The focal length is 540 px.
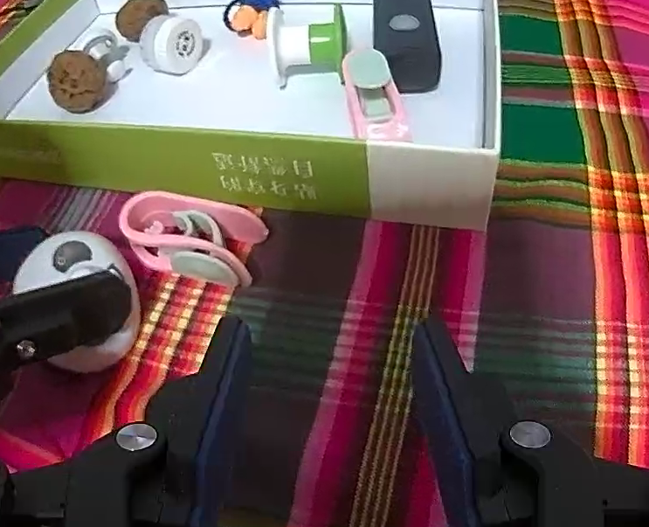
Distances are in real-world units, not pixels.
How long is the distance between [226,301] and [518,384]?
9.0 cm

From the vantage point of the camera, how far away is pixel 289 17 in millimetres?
255

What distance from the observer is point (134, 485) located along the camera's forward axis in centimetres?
7.4

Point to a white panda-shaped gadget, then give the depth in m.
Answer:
(72, 268), 0.148 m

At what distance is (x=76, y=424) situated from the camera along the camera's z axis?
14.4 cm

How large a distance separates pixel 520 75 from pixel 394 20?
0.06 metres

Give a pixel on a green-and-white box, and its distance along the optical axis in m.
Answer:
(417,171), 0.151 m

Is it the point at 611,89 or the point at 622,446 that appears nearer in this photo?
the point at 622,446

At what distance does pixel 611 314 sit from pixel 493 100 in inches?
3.00

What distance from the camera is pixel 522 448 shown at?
0.253 ft

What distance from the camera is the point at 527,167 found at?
181mm

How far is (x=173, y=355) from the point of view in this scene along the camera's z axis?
156 millimetres

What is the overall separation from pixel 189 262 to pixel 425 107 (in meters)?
0.11

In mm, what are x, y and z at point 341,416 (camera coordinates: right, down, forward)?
(4, 41, 140)

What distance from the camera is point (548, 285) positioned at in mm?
154

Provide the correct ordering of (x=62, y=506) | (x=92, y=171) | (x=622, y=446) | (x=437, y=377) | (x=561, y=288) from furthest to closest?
(x=92, y=171)
(x=561, y=288)
(x=622, y=446)
(x=437, y=377)
(x=62, y=506)

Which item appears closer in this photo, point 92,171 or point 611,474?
point 611,474

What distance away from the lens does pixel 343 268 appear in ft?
0.55

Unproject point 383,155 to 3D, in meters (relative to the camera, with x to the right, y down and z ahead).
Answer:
(0.017, -0.030, 0.148)
